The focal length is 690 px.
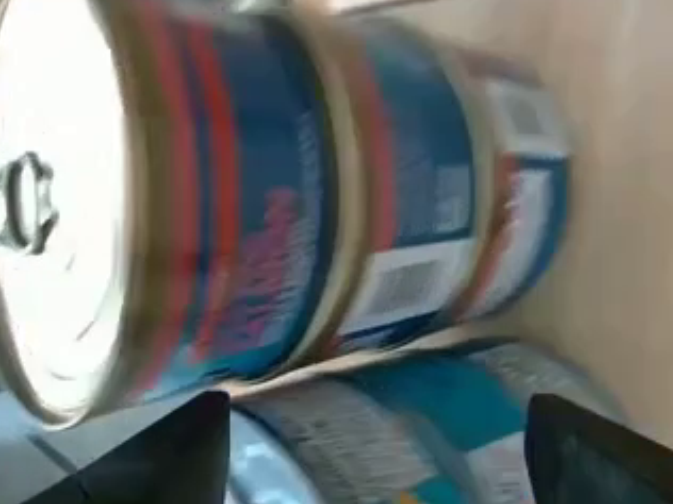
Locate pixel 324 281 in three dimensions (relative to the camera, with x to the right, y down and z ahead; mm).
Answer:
(-2, 6, 124)

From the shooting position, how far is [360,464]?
0.405ft

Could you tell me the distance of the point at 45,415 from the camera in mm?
124

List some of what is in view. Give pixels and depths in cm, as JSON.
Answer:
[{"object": "gold tin lid", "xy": [50, 211], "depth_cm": 12.2}]

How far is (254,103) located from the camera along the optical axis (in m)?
0.111

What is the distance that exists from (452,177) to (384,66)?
2.6 centimetres

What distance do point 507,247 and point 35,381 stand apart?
10.7cm

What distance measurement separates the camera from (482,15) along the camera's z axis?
0.642 ft

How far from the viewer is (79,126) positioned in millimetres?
109

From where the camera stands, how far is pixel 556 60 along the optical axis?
7.09 inches

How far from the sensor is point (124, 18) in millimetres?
102

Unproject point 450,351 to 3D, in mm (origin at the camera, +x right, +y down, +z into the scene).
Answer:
(28, 25, 169)

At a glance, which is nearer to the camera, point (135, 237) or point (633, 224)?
point (135, 237)

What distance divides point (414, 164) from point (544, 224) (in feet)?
0.170

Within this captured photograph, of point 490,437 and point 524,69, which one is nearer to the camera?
point 490,437

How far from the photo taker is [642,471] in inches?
2.93

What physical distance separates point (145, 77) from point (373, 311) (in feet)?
0.209

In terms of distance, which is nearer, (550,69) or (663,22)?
(663,22)
